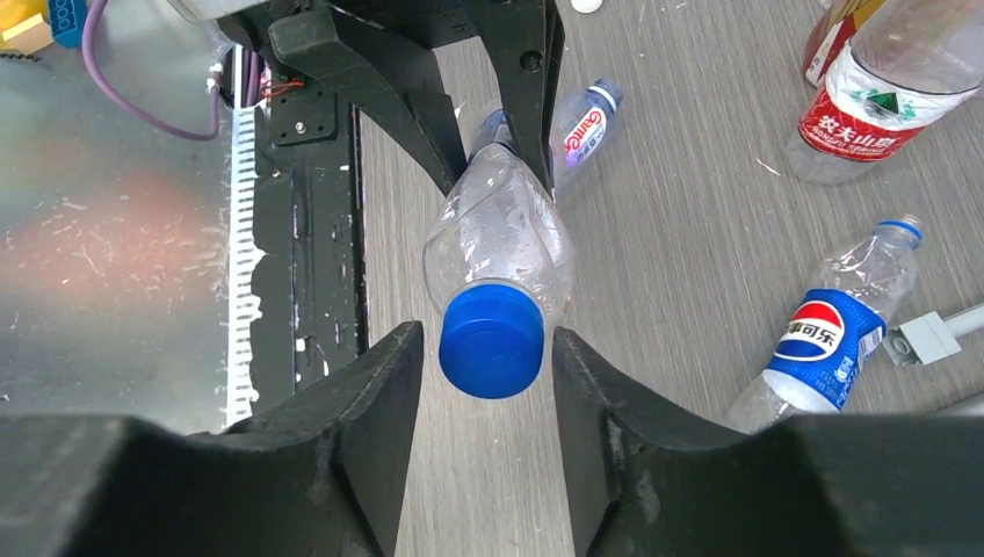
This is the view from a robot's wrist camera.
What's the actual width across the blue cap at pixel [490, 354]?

0.029 meters.

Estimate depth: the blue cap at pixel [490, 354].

0.137 meters.

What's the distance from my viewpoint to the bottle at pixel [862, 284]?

0.366 meters.

